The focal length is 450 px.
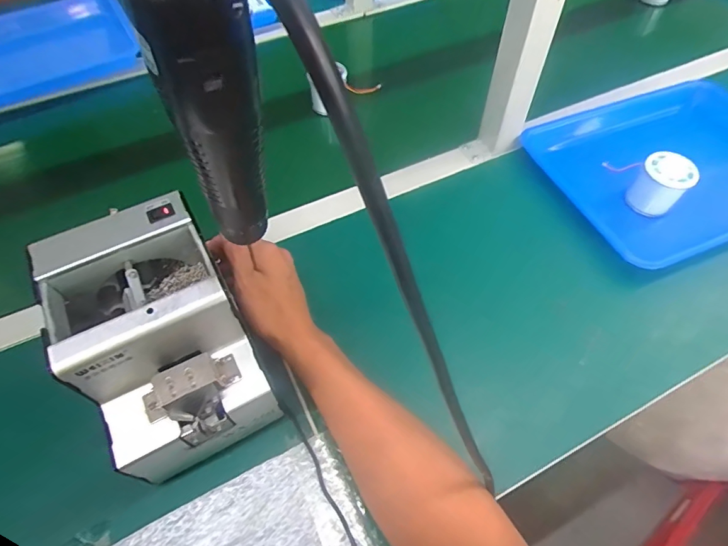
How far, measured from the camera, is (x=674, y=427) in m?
0.834

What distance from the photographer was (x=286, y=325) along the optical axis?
0.412 meters

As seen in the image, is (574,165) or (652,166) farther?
(574,165)

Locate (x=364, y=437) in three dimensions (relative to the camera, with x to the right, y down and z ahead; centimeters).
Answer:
(0.0, 13.4, 36.3)

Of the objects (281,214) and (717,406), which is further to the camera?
(717,406)

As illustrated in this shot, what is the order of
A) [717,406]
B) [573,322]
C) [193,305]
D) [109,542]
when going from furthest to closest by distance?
[717,406], [573,322], [109,542], [193,305]

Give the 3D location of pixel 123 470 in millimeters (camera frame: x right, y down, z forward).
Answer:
(-176, 145, 326)

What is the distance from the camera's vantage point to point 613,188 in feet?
1.919

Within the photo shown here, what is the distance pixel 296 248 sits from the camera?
21.38 inches

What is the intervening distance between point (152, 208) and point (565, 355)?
16.39 inches

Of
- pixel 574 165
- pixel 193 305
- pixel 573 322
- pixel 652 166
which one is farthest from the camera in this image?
pixel 574 165

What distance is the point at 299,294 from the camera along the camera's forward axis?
1.418 feet

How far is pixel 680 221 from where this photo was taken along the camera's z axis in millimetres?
555

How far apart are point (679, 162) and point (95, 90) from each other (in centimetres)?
87.1

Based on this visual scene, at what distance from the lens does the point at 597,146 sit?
624mm

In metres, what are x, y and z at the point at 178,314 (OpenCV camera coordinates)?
(-0.136, 0.030, 0.326)

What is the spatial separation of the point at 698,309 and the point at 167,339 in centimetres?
53.6

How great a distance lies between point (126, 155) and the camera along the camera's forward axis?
0.626 m

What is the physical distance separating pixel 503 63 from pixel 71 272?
1.624 feet

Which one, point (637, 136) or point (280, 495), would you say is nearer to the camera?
point (280, 495)

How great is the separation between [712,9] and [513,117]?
72.1cm

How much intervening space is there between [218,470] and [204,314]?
0.155 metres

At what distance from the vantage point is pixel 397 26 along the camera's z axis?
923mm
